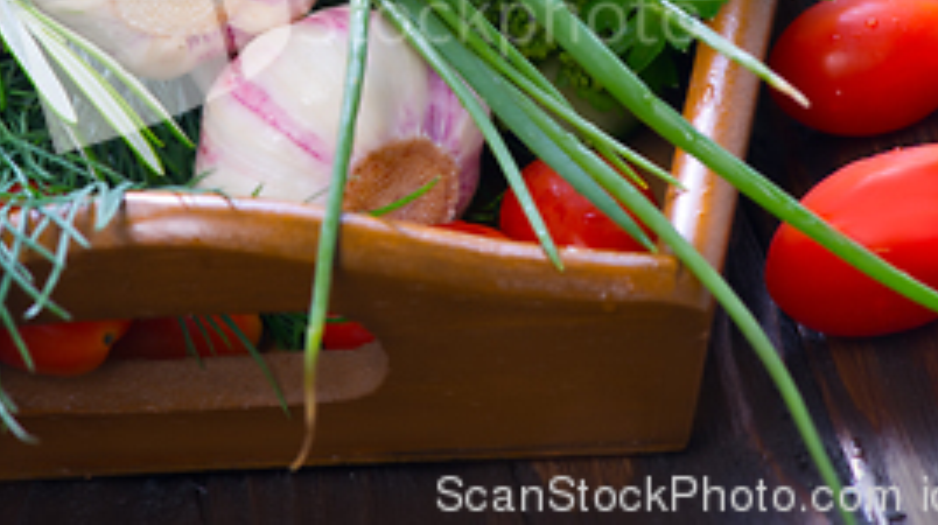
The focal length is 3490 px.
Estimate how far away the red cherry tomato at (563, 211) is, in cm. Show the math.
Edges: (532, 160), (641, 251)
Physical size ≈ 2.5 cm
Size in pixels = √((641 - 532)² + (251 - 160)²) = 142 px
Depth = focal length × physical size / size in pixels = 3490 × 2.5 / 142 = 61.4 cm
